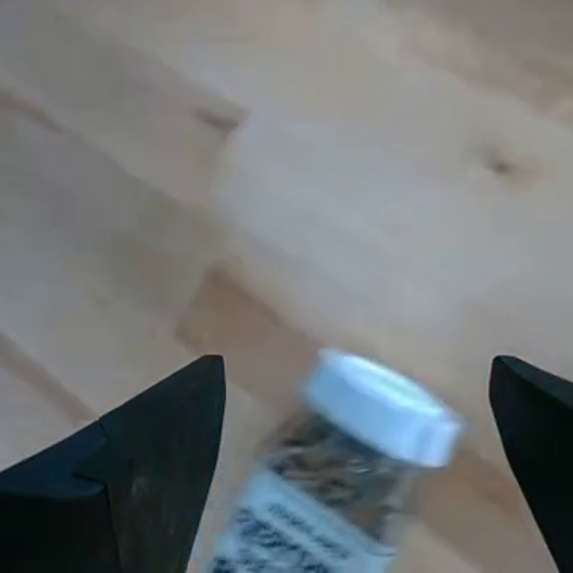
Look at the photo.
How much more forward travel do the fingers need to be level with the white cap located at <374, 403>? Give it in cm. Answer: I'd say 2.1 centimetres.
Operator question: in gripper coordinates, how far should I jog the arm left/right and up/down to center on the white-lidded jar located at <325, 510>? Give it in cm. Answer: You'd move 0.6 centimetres to the left and 4.3 centimetres down.
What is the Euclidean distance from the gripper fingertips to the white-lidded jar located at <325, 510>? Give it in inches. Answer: Roughly 1.8 inches.
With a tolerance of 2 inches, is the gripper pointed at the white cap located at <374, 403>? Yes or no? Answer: yes
